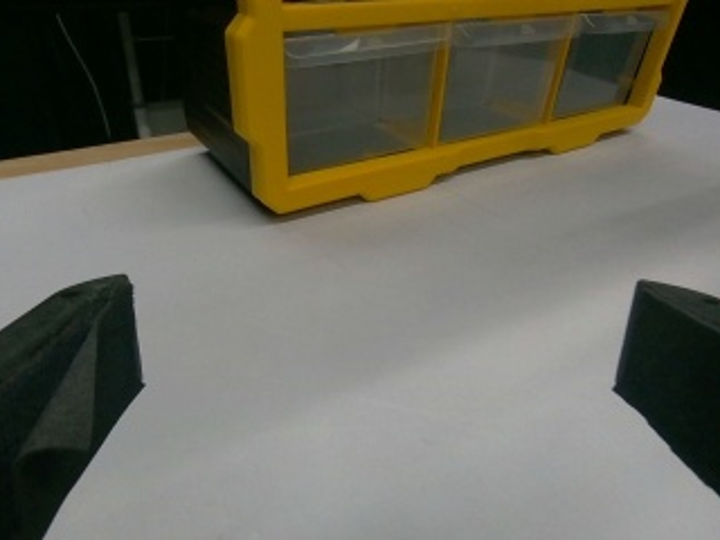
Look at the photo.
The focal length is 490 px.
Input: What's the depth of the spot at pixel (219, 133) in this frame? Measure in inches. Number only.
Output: 12.6
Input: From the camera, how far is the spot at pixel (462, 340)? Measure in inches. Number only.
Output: 8.8
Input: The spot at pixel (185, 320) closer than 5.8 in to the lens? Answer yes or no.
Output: No.
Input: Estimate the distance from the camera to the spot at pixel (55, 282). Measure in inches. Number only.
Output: 9.6
